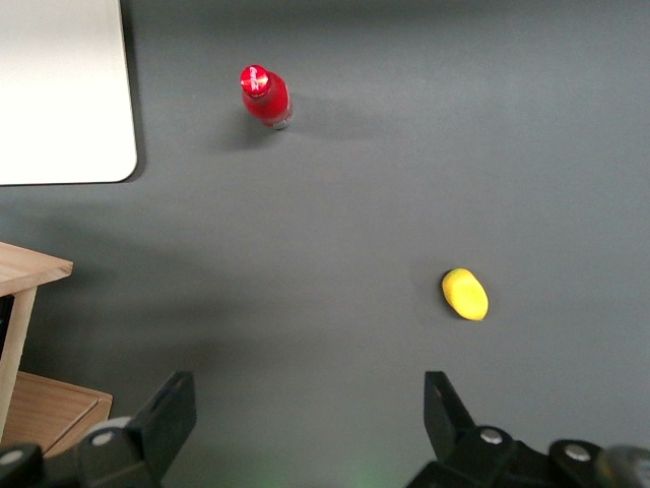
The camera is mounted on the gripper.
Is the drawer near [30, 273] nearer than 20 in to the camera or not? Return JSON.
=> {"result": true}
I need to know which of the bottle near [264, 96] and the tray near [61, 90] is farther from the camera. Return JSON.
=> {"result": "tray"}
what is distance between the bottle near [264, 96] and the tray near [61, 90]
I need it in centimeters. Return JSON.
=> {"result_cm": 34.6}
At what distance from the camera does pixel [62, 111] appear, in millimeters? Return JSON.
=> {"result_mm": 537}
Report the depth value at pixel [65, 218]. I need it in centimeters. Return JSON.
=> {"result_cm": 56.2}
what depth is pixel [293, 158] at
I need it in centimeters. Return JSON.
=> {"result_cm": 56.2}
